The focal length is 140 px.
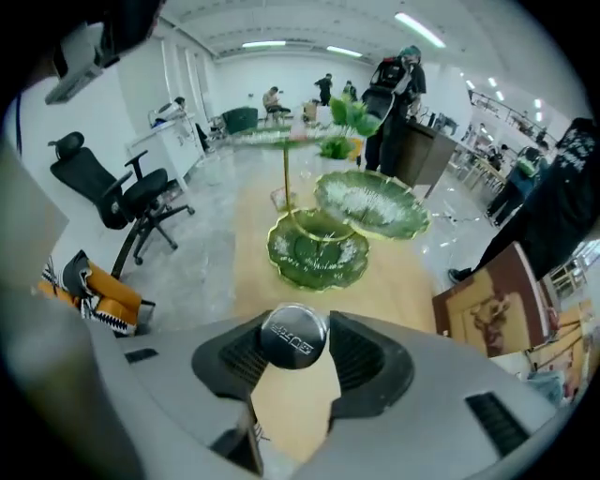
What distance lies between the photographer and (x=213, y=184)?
1.437m

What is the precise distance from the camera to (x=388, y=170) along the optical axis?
53.07 inches

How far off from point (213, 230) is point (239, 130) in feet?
8.254

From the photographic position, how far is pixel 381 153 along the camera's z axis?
1290mm

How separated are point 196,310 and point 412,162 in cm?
213.3

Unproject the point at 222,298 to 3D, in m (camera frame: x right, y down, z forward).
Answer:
(-0.462, 0.331, 0.731)

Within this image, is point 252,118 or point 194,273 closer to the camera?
point 194,273

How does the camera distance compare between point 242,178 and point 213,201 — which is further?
point 242,178

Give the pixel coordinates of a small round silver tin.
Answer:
(294, 337)

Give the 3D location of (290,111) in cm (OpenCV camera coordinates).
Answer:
(-35.7, -391.2, 335.2)

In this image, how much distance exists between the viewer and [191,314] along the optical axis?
0.653m

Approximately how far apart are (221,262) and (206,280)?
15.1 cm

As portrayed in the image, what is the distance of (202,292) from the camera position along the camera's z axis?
0.739 meters

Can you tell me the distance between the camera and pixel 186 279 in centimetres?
77.5

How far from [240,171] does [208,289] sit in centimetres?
151.3

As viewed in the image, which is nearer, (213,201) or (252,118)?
(213,201)

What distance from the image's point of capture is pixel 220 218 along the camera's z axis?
111.3 centimetres

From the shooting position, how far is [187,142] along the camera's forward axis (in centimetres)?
131.4
